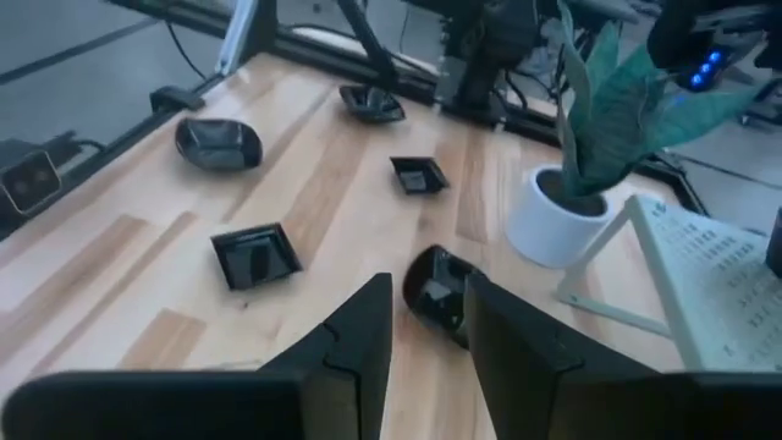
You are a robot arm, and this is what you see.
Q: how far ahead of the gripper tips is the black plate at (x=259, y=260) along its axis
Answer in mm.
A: 219 mm
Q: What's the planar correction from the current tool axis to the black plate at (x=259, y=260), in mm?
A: 128 mm left and 97 mm down
